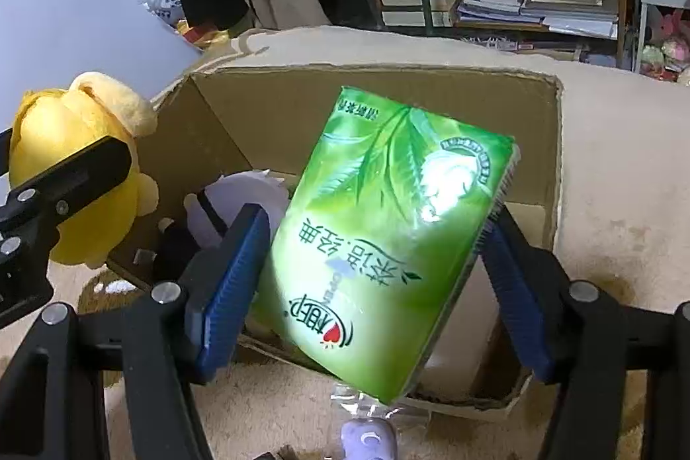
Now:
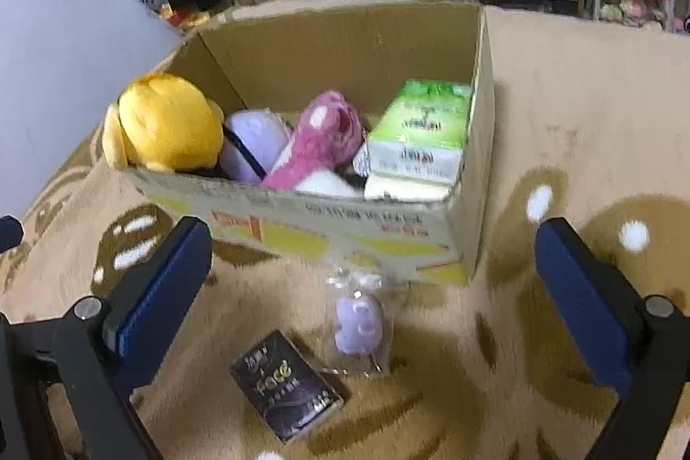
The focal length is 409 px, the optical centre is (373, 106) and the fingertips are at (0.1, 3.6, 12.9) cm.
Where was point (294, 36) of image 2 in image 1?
[307, 90]
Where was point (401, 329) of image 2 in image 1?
out of view
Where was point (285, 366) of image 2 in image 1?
out of view
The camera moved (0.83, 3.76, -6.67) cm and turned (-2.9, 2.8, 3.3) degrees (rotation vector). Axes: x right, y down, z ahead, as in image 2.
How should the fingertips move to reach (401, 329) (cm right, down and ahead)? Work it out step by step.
In image 1: out of view, so can't triangulate
Depth by eye ≈ 22.6 cm
Right of the camera ≈ 1.7 cm
Down from the camera ≈ 13.8 cm
From the fingertips = (right, down, depth) - fingertips = (1.7, 13.8, 22.6) - (0.1, 3.6, 12.9) = (1.6, 10.2, 9.7) cm
Between the fingers? no
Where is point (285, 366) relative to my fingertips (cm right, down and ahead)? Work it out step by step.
In image 1: out of view, so can't triangulate
Depth by eye ≈ 20.5 cm
Right of the camera ≈ -5.3 cm
Down from the camera ≈ 15.6 cm
From the fingertips = (right, down, depth) - fingertips = (-5.3, 15.6, 20.5) - (0.1, 3.6, 12.9) = (-5.4, 12.0, 7.6) cm
Between the fingers? no
